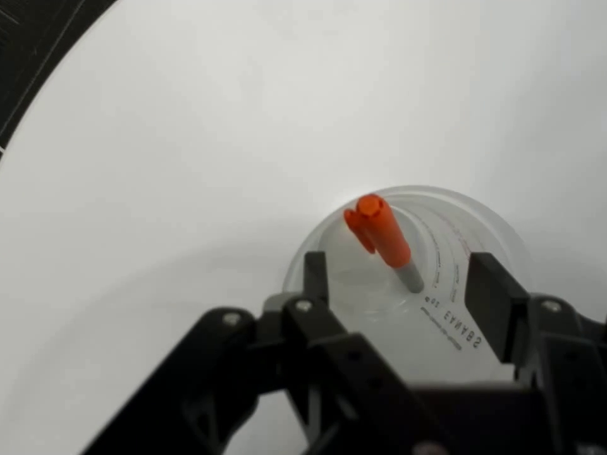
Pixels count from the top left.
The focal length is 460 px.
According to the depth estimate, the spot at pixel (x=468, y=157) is 27 centimetres from the camera.
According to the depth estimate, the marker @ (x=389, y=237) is 17 centimetres from the camera.
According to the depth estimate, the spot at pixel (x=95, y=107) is 27 centimetres from the camera.
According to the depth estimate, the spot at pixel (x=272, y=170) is 27 centimetres from the camera.
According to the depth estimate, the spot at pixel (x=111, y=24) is 27 centimetres from the camera.
